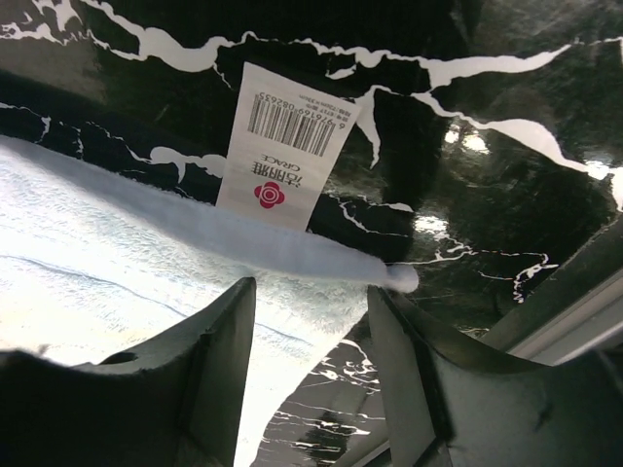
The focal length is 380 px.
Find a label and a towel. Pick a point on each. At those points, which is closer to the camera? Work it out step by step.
Label: at (293, 126), depth ≈ 10.3 cm
Towel: at (111, 258), depth ≈ 15.0 cm
Compare the depths: 10.3 < 15.0
Closer to the camera: label
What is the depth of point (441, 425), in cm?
6.6
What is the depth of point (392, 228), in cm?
12.7
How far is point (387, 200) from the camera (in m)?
0.119
